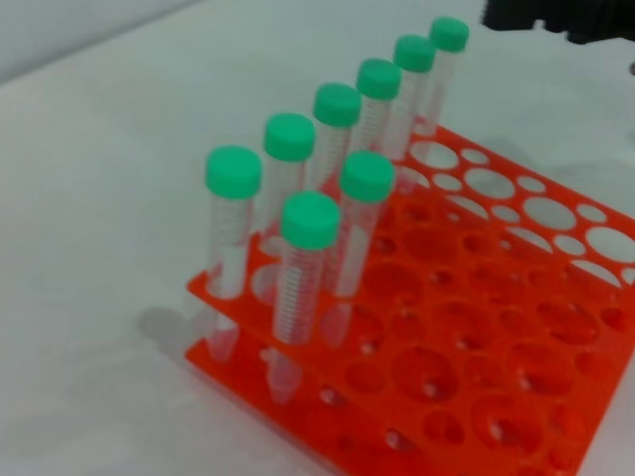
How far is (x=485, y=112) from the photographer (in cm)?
51.8

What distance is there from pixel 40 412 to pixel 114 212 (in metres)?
0.123

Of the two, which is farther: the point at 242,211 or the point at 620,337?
the point at 620,337

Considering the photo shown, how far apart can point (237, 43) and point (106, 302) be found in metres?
0.266

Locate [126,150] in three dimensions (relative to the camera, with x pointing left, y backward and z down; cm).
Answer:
(10.9, -41.5, -5.0)

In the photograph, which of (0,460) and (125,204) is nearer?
(0,460)

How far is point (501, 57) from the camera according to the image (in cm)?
59.2

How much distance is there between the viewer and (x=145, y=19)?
53.8cm

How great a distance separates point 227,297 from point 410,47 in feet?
0.500

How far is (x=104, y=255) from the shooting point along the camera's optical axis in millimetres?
352

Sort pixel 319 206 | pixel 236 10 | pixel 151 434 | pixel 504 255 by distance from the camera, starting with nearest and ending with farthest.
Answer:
1. pixel 319 206
2. pixel 151 434
3. pixel 504 255
4. pixel 236 10

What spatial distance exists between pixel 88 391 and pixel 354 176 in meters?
0.140

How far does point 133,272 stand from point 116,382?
6.4 centimetres

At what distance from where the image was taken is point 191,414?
0.295m

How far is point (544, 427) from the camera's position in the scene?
0.270 m

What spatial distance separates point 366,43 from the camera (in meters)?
0.567

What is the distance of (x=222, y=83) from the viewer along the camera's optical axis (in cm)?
48.7

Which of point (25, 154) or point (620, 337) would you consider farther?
point (25, 154)

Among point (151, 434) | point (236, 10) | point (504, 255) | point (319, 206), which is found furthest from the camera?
point (236, 10)

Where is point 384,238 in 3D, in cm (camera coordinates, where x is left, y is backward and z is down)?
(-3.2, -33.7, 0.0)

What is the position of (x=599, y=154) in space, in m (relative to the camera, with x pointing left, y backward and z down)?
(-0.196, -0.500, -0.058)

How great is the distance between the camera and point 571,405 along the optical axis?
0.279m

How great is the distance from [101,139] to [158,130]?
3.4cm
